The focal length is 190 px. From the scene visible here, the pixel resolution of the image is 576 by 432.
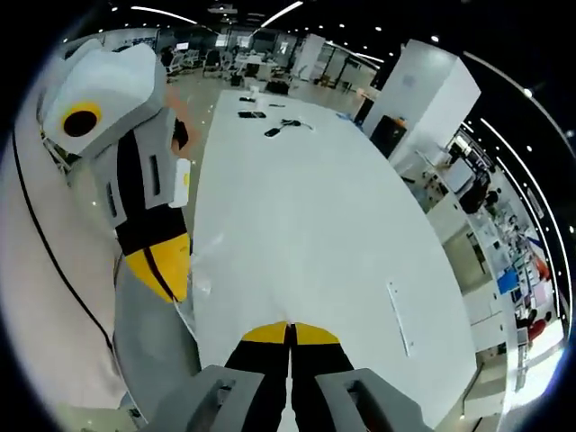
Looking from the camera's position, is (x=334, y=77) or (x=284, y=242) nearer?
(x=284, y=242)

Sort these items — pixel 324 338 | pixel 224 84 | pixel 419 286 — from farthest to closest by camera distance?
pixel 224 84, pixel 419 286, pixel 324 338

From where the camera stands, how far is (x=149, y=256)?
103 millimetres

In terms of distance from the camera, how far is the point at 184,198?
107mm

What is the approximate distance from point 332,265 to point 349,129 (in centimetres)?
129.1

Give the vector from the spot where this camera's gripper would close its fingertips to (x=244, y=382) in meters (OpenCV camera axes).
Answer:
(-0.026, -0.005, -0.081)

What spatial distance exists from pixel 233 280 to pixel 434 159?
283.1cm

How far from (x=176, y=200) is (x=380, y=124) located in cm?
308.4

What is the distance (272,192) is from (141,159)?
55.9 cm

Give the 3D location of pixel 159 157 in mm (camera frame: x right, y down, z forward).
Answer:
(-77, -45, 88)

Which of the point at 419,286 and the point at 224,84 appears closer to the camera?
the point at 419,286

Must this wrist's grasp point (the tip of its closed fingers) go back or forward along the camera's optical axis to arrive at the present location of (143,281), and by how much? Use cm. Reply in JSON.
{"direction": "back", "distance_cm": 2.4}

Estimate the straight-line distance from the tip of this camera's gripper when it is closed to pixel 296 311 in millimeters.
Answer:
339

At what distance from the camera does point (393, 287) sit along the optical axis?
566mm

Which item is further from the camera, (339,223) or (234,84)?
(234,84)

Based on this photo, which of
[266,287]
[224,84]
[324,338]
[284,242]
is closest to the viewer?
[324,338]

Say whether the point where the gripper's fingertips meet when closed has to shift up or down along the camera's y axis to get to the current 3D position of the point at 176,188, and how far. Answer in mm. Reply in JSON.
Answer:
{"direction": "up", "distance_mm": 81}

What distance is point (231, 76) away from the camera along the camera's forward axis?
11.598ft

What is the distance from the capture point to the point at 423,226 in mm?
866

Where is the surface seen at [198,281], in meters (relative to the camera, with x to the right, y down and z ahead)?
(-0.212, 0.116, 0.403)

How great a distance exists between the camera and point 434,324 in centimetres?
52.6

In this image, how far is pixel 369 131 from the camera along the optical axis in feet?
9.009

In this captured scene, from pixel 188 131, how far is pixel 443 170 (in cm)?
299.6

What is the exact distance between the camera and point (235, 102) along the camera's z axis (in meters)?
1.051

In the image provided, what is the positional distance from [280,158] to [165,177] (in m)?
0.730

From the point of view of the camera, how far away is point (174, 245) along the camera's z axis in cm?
10.4

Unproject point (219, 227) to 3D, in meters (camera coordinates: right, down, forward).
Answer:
(-0.191, -0.013, 0.501)
